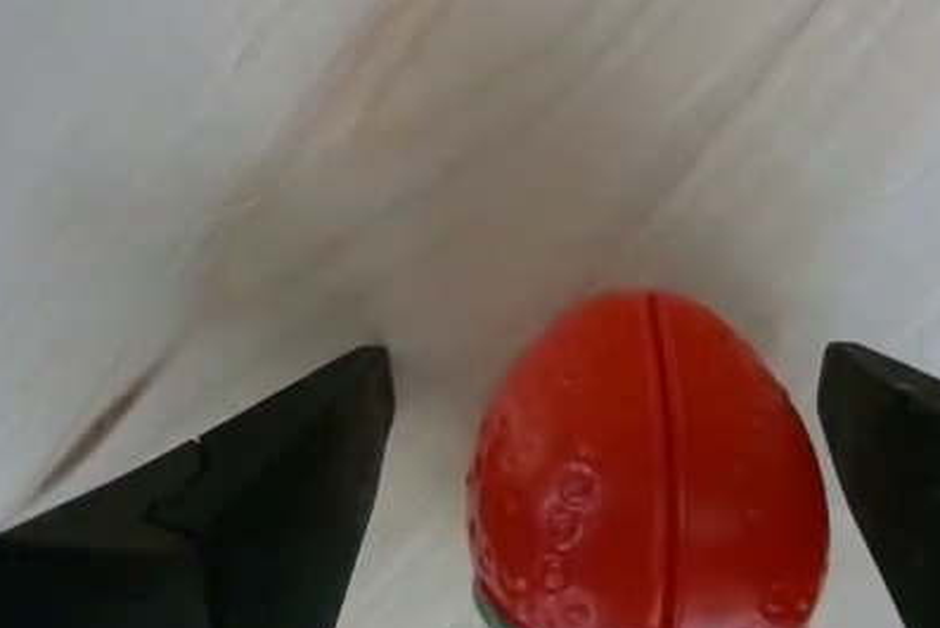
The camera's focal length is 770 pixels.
Question: Is the red toy fruit at (645, 475) less than 6 cm from where the fingers end?
Answer: yep

